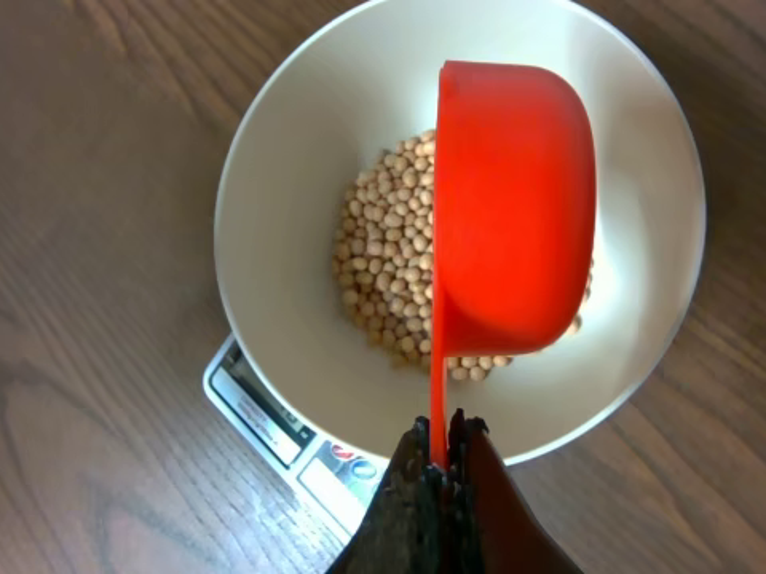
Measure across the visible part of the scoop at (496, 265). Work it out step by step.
Real size ≈ 2.9 cm
Opposite edges: (434, 264), (587, 267)
Apparent size = √((587 - 434)² + (267 - 264)²) = 153 px
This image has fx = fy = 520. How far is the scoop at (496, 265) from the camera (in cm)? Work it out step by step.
Distance = focal length · real size / apparent size = 520 · 2.9 / 153 = 9.9 cm
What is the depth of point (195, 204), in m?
0.32
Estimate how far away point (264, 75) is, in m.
0.32
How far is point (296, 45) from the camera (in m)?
0.32
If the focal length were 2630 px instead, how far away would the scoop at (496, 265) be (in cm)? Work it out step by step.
Distance = focal length · real size / apparent size = 2630 · 2.9 / 153 = 49.8 cm
